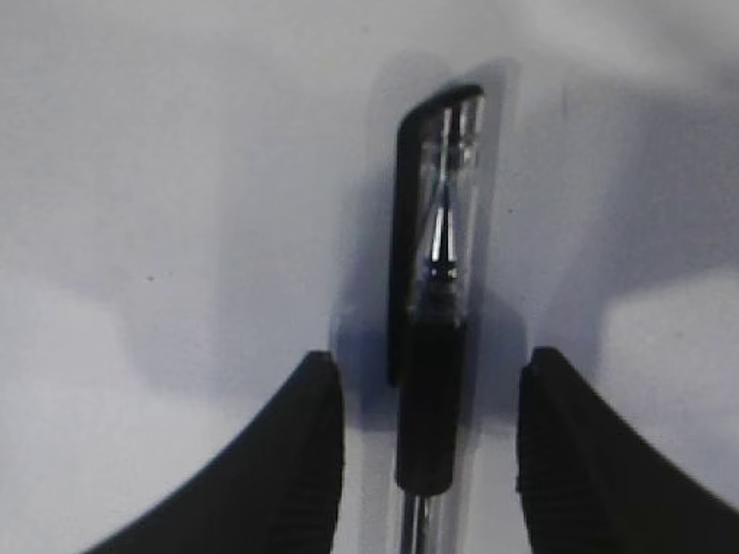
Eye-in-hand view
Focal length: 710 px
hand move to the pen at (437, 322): Right 0.2 centimeters, up 1.0 centimeters, back 0.1 centimeters.
